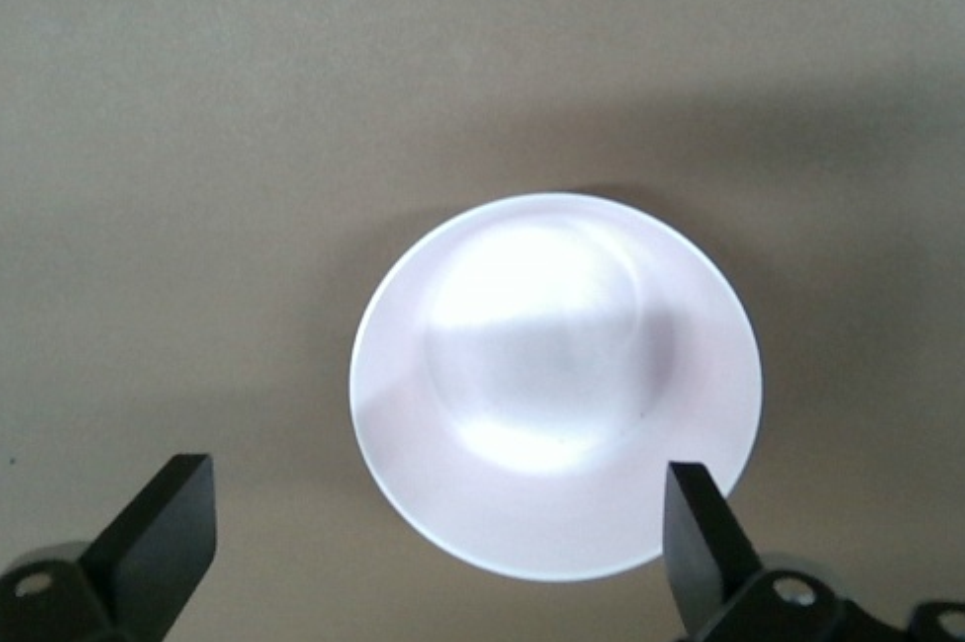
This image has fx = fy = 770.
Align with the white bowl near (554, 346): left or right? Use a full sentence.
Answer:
Measured against the claw, the white bowl near (554, 346) lies right.
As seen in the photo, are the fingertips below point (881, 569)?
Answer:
No.
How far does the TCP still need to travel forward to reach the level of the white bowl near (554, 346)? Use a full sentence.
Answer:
Depth-wise, along the approach, the white bowl near (554, 346) lies in front of the fingers by 10.1 centimeters.
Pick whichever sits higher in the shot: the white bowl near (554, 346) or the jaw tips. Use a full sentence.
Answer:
In the shot, the white bowl near (554, 346) appears higher than the jaw tips.
